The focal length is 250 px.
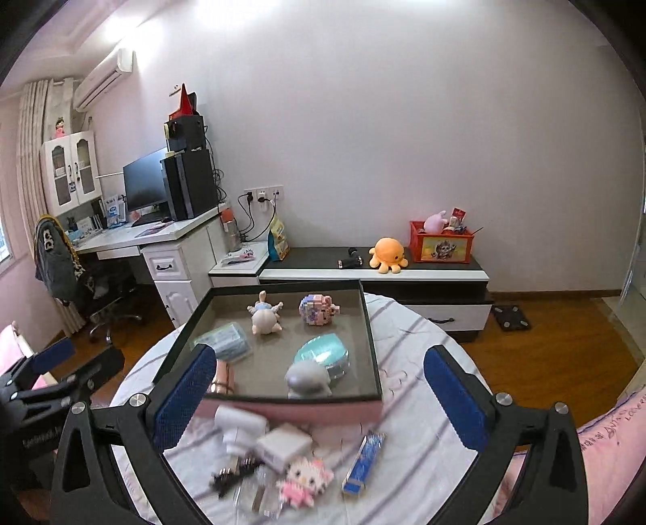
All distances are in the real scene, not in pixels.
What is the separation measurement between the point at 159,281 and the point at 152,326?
25.62 inches

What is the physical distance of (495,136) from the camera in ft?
3.257

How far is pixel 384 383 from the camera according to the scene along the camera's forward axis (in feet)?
0.971

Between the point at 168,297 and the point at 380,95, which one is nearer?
the point at 380,95

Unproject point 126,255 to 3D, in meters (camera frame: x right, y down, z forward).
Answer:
(-1.116, -0.124, 1.127)

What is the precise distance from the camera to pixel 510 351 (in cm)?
106.3

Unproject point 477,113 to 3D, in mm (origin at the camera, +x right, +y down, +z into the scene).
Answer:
(890, -916, 959)

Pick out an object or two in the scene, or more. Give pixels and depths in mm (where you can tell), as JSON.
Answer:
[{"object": "low cabinet", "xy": [404, 275], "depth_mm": 1134}, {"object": "red crate", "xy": [442, 242], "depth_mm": 1163}, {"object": "orange plush octopus", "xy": [388, 250], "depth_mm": 1156}, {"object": "blue tube", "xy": [363, 463], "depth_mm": 195}, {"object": "block toy", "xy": [317, 309], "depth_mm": 392}, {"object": "teal compact", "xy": [323, 355]}]

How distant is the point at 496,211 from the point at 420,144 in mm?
624

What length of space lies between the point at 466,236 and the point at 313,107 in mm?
1066

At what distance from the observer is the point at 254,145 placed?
1.276 m

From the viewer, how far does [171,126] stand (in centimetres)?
98.8

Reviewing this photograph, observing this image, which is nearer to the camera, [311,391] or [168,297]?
[311,391]

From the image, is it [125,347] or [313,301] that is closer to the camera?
[313,301]

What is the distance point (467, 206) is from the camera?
4.062 ft

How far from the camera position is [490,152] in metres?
1.049

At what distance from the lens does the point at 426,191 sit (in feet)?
4.112

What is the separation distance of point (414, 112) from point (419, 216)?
0.605 metres
